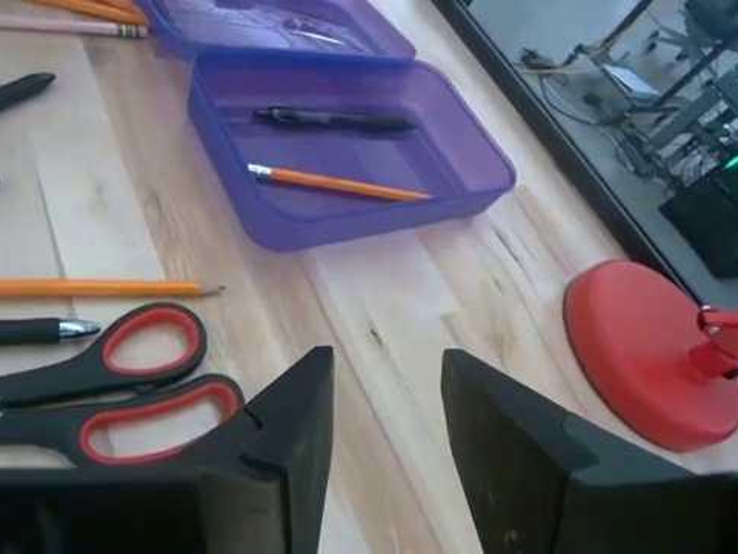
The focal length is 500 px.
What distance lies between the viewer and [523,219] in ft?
1.40

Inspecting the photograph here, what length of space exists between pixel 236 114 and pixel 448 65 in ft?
0.90

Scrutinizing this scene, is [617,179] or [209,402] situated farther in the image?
[617,179]

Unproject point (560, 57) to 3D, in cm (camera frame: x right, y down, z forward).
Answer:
(115.2, -132.3, 307.0)

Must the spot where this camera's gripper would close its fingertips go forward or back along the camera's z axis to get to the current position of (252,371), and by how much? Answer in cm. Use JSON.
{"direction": "forward", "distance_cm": 13.5}

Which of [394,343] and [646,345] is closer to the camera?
[394,343]

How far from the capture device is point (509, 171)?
0.38m

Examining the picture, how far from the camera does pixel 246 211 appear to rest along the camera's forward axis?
0.27 metres

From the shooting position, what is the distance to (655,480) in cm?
4.6

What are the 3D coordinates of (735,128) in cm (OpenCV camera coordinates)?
(185.2, -75.1, 260.5)

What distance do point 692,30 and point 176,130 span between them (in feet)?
12.87

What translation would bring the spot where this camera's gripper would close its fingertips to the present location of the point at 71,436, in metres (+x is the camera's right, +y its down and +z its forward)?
(-0.120, 0.042, 0.077)

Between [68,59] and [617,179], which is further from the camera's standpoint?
[617,179]

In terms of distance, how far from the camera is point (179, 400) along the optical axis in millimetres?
210

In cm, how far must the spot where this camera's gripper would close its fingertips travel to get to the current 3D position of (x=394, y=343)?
18.5

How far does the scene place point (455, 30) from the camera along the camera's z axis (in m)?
0.57

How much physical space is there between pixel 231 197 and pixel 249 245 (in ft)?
0.10

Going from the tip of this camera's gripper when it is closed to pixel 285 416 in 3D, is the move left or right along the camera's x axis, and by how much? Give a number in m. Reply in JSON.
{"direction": "left", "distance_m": 0.017}

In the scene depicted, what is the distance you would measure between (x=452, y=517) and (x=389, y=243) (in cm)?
16.9

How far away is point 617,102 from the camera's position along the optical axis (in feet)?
9.68

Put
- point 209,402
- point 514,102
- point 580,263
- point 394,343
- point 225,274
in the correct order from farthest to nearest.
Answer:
point 514,102, point 580,263, point 394,343, point 225,274, point 209,402

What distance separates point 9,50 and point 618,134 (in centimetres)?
309.9

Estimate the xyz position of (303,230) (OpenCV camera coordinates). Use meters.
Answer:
(-0.036, -0.026, 0.275)

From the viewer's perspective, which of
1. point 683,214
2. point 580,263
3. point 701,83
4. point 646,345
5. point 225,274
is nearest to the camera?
point 225,274

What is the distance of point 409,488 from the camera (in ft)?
0.82

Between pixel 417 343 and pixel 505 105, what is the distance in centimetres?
33.6

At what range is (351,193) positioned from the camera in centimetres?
34.5
